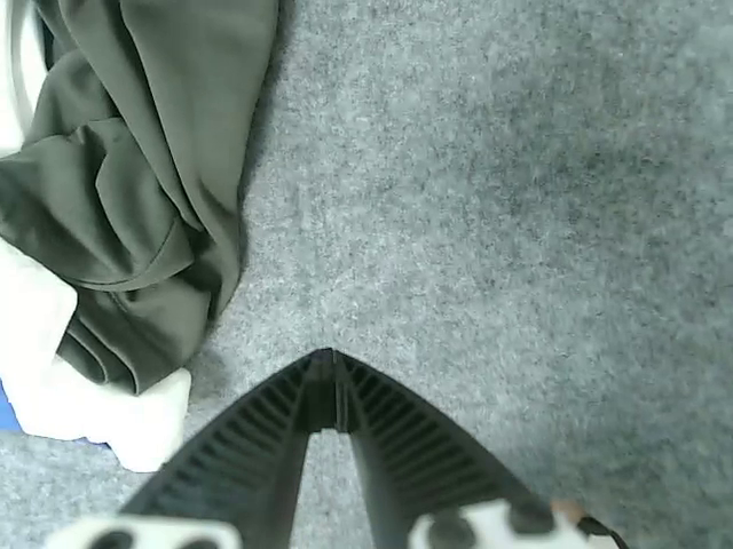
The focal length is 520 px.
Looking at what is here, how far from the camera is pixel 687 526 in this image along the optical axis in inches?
9.08

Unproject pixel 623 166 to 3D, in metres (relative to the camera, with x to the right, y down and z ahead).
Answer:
(0.113, -0.048, 0.227)

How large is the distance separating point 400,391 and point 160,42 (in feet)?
0.60

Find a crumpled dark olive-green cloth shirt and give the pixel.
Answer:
[138, 172]

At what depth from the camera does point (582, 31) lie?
224 millimetres

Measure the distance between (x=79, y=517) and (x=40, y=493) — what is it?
0.084ft

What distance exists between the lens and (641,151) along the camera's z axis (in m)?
0.23

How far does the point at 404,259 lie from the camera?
0.800 ft

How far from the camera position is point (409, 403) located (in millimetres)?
109

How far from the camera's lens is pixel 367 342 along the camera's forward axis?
0.818ft

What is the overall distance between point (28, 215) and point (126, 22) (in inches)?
3.52

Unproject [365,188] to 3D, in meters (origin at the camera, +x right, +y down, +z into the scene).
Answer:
(0.001, -0.041, 0.243)

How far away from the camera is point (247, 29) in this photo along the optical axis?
21.8cm

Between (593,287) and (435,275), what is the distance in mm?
71

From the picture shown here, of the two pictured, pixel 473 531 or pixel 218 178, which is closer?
pixel 473 531

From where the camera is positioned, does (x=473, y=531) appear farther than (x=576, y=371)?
No

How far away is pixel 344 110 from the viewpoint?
24.1cm

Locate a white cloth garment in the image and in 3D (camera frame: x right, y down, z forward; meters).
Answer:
(69, 395), at (-0.130, 0.053, 0.229)

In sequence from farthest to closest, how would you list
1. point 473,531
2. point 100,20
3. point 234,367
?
point 234,367, point 100,20, point 473,531
